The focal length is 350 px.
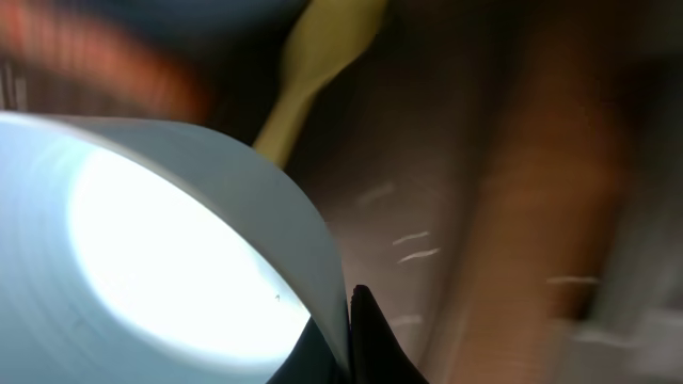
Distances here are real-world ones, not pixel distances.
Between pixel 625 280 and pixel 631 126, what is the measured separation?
8.0 centimetres

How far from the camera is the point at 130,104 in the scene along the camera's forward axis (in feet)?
0.571

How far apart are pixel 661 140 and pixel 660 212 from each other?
0.037 meters

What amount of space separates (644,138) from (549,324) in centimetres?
10.7

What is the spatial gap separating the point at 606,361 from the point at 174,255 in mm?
216

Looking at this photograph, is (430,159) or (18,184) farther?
(430,159)

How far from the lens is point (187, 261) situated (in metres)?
0.121

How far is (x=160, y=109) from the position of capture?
0.571 feet

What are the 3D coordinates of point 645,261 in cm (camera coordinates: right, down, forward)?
(16.0, 3.7, 17.8)

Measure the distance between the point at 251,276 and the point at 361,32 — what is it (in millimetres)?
117

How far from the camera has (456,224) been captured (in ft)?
0.588

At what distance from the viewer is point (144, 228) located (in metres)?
0.118

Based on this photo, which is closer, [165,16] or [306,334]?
[306,334]

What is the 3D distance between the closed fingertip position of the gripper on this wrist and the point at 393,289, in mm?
99

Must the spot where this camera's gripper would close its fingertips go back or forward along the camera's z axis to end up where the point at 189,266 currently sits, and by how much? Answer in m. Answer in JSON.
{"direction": "forward", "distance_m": 0.026}

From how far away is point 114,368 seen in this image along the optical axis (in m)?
0.121

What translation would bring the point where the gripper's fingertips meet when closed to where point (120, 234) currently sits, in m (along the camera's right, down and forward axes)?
(-0.075, -0.020, 0.024)

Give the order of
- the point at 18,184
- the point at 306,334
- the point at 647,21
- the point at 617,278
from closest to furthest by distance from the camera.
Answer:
the point at 306,334 < the point at 18,184 < the point at 647,21 < the point at 617,278

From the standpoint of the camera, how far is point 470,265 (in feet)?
0.600

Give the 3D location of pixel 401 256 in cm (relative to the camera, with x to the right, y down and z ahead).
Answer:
(3.4, 3.5, 18.4)

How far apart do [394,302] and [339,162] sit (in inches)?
3.23

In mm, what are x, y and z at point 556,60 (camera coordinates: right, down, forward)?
(103, -62, 163)

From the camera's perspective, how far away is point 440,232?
0.180m

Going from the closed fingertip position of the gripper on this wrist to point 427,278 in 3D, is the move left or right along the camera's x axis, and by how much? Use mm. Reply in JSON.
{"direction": "right", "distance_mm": 48}

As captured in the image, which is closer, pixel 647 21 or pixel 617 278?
pixel 647 21

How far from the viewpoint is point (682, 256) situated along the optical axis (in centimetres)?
17.2

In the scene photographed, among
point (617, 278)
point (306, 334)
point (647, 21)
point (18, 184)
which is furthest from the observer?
point (617, 278)
